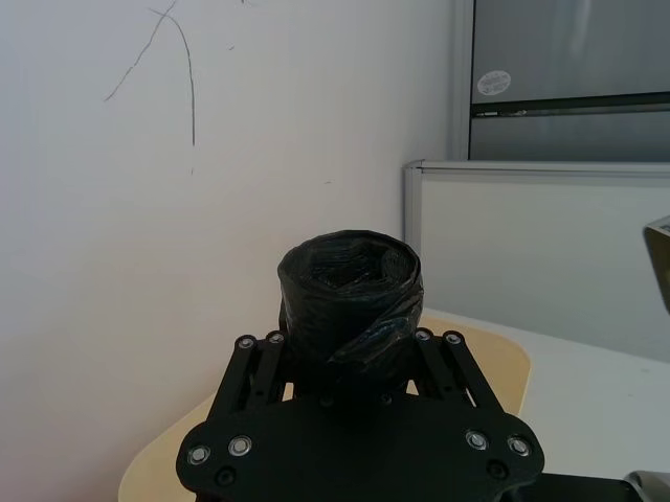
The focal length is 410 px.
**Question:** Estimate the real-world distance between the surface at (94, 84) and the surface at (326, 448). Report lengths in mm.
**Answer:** Approximately 290 millimetres.

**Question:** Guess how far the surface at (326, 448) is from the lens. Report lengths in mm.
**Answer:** Approximately 117 millimetres.

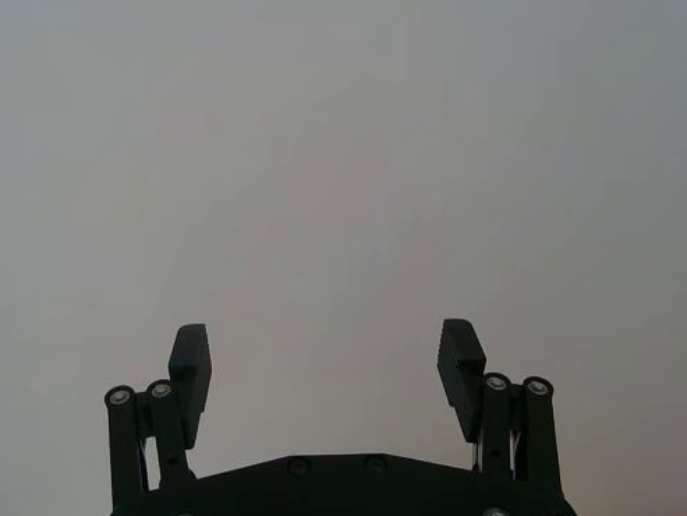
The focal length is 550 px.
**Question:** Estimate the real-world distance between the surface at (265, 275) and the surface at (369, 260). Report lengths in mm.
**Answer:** Approximately 71 millimetres.

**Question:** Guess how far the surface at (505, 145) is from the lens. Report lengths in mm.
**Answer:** Approximately 355 millimetres.

